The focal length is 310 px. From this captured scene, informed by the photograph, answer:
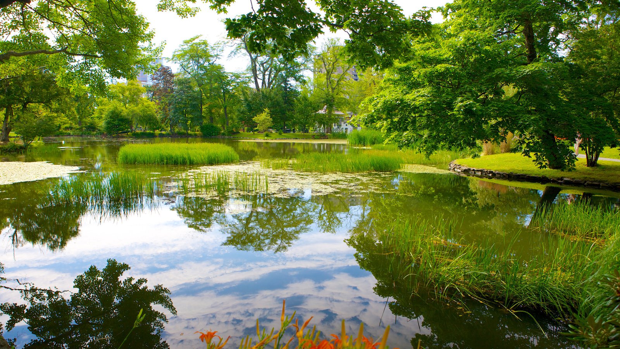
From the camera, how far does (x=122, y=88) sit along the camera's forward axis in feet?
132

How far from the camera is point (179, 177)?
371 inches

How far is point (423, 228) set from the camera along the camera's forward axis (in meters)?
4.48

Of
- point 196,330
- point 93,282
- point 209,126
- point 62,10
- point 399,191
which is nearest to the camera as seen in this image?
point 196,330

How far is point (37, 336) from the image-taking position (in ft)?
8.00

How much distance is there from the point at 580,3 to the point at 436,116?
5000mm

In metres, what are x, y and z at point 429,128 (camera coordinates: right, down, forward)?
(3.29, -1.26, 8.50)

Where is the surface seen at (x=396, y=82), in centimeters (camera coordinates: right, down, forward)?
(266, -282, 954)

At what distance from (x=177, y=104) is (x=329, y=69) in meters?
18.9

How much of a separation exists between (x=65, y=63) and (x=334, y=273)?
49.7 ft

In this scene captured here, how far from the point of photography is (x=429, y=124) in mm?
8453

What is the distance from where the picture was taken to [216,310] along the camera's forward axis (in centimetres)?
290

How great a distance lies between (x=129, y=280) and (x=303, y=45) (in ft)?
13.4

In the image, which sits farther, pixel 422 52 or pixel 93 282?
pixel 422 52

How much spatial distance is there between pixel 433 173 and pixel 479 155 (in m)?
2.61

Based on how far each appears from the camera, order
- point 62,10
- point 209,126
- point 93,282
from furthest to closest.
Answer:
point 209,126
point 62,10
point 93,282

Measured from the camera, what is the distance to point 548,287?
299 cm

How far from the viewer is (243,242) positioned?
4.64m

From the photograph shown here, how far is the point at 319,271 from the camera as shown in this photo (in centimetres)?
374

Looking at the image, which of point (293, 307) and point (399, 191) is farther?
point (399, 191)

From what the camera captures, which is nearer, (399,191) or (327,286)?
(327,286)

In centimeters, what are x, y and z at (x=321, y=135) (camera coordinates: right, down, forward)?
(147, -483, 3844)

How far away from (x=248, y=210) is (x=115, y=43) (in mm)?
9605
